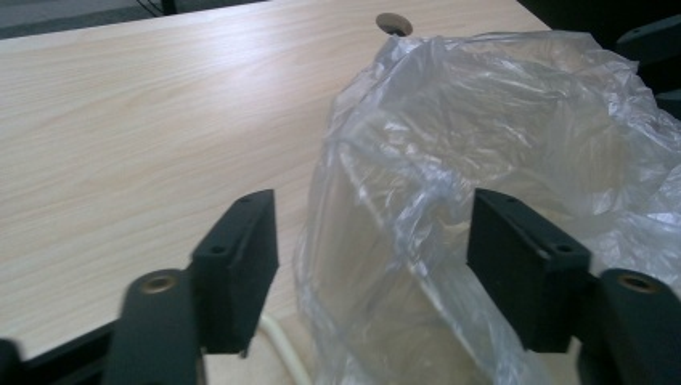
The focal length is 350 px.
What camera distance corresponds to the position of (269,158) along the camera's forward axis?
0.991ft

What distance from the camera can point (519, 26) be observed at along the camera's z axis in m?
0.508

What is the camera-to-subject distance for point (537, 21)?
0.525 m

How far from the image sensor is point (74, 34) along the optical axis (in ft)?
1.081

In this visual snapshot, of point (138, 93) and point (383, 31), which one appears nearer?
point (138, 93)

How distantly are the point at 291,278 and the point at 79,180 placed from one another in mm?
175

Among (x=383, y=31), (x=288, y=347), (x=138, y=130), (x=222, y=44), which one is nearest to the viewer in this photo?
(x=288, y=347)

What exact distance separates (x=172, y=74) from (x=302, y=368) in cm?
28.3

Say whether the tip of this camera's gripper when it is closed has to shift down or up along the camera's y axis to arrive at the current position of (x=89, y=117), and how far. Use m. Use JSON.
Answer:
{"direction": "up", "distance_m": 0.070}

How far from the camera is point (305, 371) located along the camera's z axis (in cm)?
22.3

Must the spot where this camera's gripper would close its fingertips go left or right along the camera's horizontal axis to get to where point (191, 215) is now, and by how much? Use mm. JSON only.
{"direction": "left", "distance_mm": 121}

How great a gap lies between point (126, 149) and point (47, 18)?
4.853 feet

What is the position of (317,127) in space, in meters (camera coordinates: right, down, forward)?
(-0.022, -0.062, 0.331)

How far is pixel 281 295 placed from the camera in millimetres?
244

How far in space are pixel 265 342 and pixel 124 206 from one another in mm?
144

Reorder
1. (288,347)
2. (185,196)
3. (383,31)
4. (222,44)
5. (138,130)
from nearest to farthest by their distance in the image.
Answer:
(288,347) → (185,196) → (138,130) → (222,44) → (383,31)

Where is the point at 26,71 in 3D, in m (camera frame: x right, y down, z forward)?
(-0.271, -0.105, 0.299)

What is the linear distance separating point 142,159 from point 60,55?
0.142 m

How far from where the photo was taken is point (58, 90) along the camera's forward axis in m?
0.295

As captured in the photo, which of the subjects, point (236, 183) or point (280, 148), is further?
point (280, 148)

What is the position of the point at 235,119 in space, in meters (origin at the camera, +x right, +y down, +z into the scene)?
(-0.096, -0.067, 0.316)

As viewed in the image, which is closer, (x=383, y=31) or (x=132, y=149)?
(x=132, y=149)

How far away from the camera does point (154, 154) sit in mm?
282

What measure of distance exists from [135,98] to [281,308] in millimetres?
226

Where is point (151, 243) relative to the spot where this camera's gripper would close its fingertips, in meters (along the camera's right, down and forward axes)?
(-0.143, 0.028, 0.132)

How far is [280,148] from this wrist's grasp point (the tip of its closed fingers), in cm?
21.1

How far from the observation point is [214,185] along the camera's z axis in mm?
278
